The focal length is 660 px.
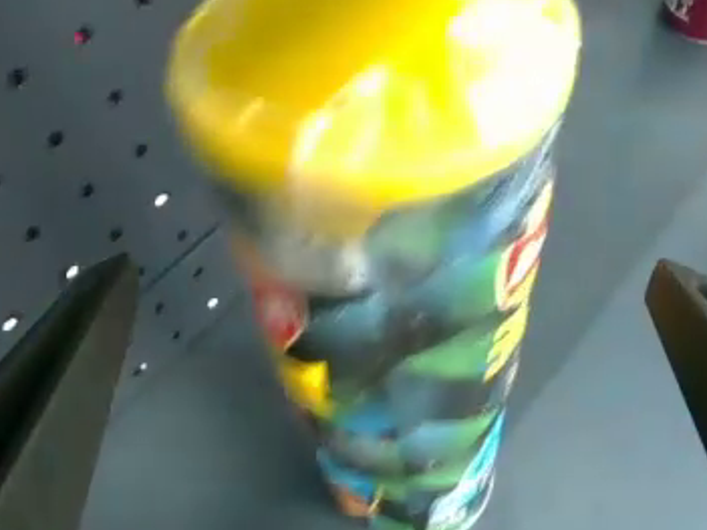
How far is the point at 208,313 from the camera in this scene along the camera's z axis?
1.100 ft

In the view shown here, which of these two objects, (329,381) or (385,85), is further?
(329,381)

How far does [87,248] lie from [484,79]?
20.3 centimetres

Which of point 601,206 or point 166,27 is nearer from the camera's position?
point 166,27

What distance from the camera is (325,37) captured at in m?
0.111

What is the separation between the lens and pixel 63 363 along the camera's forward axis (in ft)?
0.309

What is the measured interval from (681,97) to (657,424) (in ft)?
0.740

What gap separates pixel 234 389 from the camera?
12.48 inches

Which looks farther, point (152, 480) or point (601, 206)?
point (601, 206)

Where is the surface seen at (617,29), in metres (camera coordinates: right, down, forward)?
(0.179, -0.159, 0.465)

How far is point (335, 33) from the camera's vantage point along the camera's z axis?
0.111 m

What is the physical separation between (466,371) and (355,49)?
86mm

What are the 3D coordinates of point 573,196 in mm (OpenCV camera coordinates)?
(121, -37, 370)

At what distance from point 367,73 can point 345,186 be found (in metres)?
0.018

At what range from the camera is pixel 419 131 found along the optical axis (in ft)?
0.353

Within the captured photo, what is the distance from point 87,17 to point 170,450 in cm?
18.3

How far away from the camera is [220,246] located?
32.4 cm

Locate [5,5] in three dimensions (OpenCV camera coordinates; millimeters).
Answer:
(-105, -78, 204)

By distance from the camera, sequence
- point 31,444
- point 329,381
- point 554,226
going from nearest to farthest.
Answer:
point 31,444
point 329,381
point 554,226

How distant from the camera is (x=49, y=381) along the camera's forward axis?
0.299 feet

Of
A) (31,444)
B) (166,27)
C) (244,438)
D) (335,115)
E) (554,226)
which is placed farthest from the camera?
(554,226)

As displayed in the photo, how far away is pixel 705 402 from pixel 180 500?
23.6 cm

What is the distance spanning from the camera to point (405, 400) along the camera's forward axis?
0.167 metres
